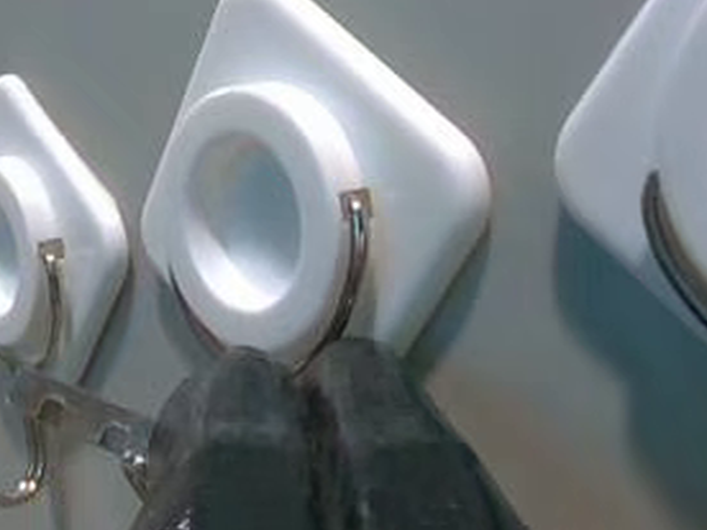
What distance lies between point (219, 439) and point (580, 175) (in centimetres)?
3.6

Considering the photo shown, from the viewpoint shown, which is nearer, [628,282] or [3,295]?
[628,282]

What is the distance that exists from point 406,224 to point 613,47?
0.024 m

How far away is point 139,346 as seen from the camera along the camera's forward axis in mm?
144

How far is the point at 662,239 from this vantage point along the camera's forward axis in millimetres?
79

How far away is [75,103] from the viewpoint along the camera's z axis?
5.74 inches

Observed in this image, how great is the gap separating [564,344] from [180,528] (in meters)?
0.044

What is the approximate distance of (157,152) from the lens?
13.4 cm

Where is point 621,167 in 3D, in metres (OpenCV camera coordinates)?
(0.020, -0.007, 0.084)

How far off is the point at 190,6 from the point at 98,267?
0.122ft

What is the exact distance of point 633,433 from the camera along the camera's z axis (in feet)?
0.306

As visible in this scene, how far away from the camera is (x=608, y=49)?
91mm

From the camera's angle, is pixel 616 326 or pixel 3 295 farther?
pixel 3 295

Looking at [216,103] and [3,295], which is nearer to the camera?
[216,103]

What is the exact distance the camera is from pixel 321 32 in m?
0.105

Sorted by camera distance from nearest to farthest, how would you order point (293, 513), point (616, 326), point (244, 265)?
point (293, 513), point (616, 326), point (244, 265)

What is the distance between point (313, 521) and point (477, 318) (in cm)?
3.6

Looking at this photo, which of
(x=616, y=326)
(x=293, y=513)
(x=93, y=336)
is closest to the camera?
(x=293, y=513)

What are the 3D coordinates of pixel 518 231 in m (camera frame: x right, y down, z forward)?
(0.015, -0.003, 0.099)

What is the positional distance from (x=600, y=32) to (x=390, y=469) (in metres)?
0.041

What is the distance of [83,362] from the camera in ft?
0.497

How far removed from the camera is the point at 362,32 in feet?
0.357

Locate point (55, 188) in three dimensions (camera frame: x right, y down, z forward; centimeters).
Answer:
(-4.2, -1.1, 14.5)
